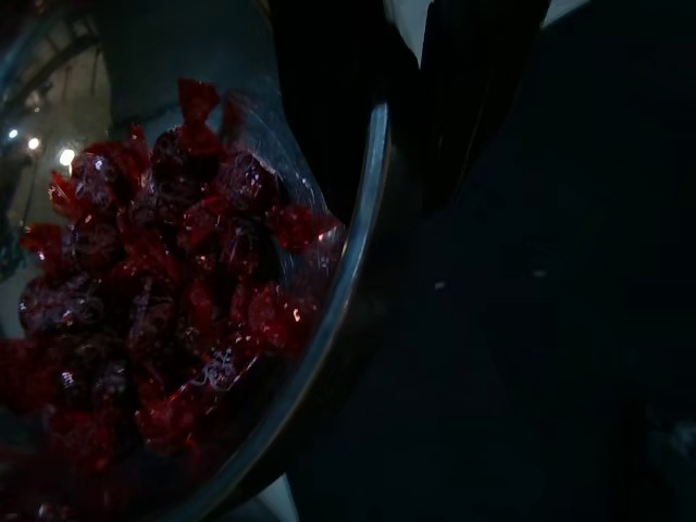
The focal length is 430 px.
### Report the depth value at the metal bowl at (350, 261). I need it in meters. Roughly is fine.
0.07m, roughly.

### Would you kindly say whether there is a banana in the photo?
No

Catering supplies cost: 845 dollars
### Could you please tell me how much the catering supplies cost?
The catering supplies cost 845 dollars.

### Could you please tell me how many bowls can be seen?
One bowl

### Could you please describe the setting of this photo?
It is a dimly lit scene with a very dark area on the right.

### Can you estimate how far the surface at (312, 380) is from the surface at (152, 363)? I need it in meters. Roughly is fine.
I'd say 0.08m.

